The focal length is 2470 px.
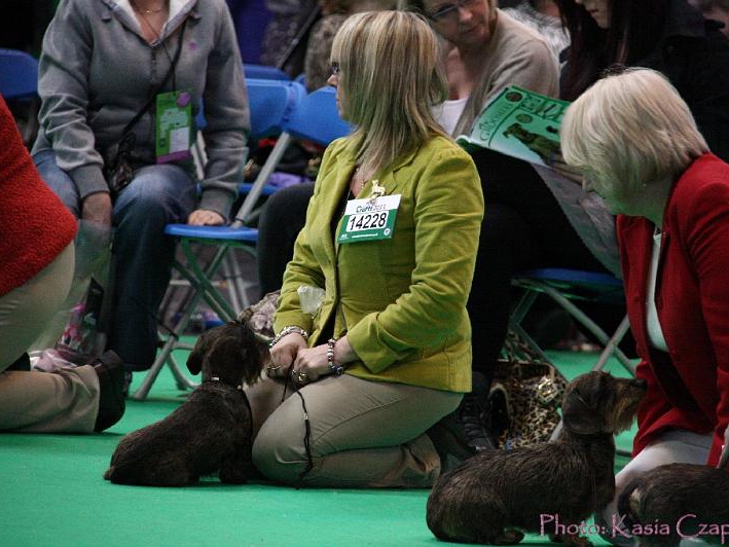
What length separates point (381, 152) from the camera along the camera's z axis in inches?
276

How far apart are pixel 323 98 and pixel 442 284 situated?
14.9ft

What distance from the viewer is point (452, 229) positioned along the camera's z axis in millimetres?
6690

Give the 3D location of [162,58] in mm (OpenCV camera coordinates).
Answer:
(-868, -928, 10635)

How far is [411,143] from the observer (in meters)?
7.01

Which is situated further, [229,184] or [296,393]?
[229,184]

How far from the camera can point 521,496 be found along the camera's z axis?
544 cm

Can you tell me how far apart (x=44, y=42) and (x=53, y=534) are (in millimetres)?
5516

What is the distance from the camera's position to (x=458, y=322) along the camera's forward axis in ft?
22.4

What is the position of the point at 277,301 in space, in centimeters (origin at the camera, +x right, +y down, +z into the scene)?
(-28, 9, 792)

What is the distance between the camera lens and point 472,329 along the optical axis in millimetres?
8134

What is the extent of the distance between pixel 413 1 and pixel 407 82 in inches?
74.1

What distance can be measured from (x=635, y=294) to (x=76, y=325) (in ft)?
15.2

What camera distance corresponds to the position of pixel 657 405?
19.4ft

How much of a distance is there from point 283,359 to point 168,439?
70cm

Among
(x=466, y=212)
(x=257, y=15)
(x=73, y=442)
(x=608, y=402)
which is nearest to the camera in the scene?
(x=608, y=402)

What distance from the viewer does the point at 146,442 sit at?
661 centimetres

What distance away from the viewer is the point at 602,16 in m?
8.54

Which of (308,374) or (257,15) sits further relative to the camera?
(257,15)

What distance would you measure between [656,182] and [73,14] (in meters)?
5.41

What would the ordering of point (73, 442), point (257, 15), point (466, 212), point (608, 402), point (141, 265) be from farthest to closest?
1. point (257, 15)
2. point (141, 265)
3. point (73, 442)
4. point (466, 212)
5. point (608, 402)

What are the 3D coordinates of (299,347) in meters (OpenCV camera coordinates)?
(-0.19, 0.22, 7.27)

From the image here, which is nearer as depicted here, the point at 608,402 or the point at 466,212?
the point at 608,402
